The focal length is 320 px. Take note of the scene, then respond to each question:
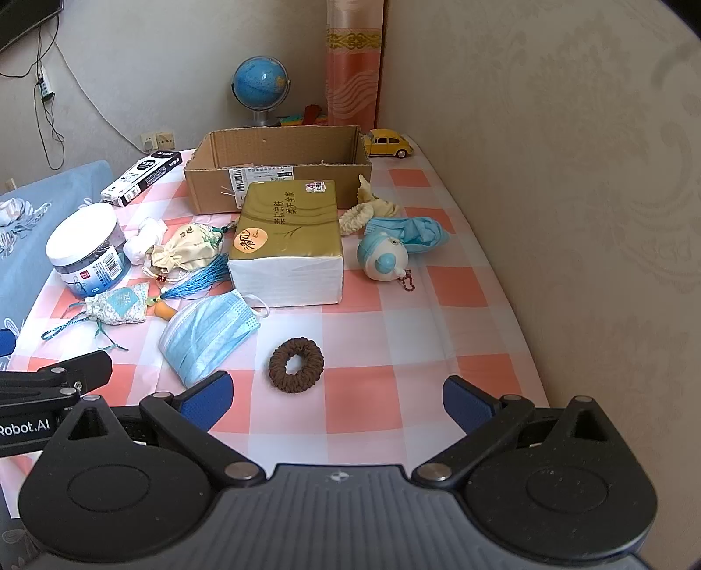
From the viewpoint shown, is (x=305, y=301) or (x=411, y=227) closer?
(x=305, y=301)

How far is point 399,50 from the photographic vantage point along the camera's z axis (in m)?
0.604

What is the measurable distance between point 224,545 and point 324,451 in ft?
0.615

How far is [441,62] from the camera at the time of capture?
0.408 meters

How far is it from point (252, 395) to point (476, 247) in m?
0.299

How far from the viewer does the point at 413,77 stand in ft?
1.786

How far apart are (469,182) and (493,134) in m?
0.084

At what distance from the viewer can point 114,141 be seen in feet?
3.716

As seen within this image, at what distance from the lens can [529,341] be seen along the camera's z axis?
279mm

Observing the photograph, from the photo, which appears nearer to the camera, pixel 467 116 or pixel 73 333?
pixel 73 333

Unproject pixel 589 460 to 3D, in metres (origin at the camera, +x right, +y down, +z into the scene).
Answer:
(0.054, 0.034, 0.048)

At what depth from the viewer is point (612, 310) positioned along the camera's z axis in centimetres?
17.4

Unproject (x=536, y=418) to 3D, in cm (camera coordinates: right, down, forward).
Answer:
(5.5, 3.3, 7.5)

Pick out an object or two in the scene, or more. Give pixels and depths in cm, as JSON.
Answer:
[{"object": "tissue pack", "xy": [287, 246], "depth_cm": 26.3}, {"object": "cardboard box", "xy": [284, 173], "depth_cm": 35.5}]

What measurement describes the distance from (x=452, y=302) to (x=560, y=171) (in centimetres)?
16.5

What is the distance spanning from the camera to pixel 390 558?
0.036 metres

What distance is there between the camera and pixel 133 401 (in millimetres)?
223

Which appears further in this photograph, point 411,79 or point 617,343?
point 411,79
